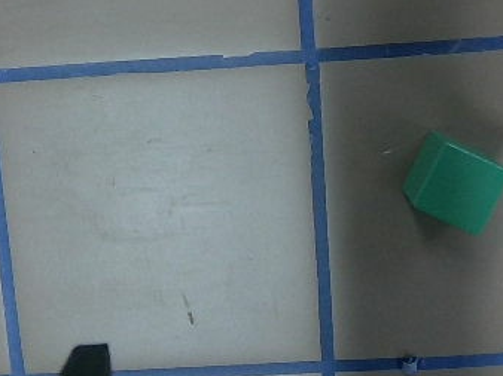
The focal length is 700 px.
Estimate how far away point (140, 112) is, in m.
0.515
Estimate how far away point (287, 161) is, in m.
0.519
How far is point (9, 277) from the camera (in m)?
0.547
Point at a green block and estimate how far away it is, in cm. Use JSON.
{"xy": [456, 186], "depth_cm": 47.4}
